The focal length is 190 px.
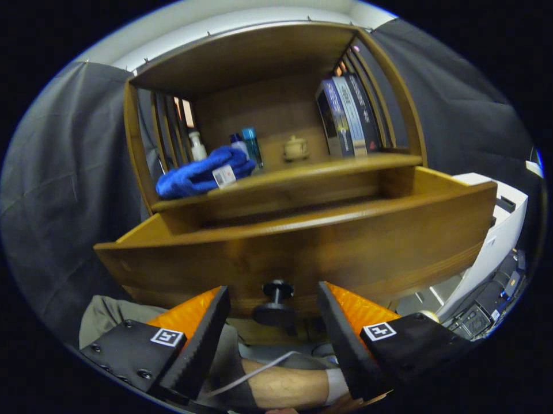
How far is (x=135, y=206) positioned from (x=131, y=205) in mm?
31

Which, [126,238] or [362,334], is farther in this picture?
[126,238]

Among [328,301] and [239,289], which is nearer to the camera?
[328,301]

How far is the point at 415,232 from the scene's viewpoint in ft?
0.443

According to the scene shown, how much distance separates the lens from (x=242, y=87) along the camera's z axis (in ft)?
1.810

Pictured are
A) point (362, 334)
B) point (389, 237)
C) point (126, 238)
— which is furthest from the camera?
point (126, 238)

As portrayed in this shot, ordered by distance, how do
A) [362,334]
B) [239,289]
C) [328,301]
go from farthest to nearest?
[239,289] → [328,301] → [362,334]

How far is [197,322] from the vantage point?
8.0 centimetres

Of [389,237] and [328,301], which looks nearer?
[328,301]

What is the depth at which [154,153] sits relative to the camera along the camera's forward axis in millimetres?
1013

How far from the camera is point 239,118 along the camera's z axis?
60.0 cm

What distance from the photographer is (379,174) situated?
43.5cm

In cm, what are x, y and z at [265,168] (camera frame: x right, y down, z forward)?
(-3.3, -13.2, 54.5)

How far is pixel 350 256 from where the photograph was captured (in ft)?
0.481

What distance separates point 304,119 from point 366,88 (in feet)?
0.885

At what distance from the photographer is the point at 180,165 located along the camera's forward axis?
0.480 metres

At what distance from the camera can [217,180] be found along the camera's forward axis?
0.338 meters

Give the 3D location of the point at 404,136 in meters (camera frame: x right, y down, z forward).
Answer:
(0.290, -0.187, 0.325)

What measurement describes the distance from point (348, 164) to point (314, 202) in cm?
19.1

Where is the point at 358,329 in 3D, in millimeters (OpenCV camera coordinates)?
(43, 71, 69)

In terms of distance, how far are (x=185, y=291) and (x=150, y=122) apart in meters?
1.312

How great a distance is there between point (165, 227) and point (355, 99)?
22.65 inches

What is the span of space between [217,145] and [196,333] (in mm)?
687
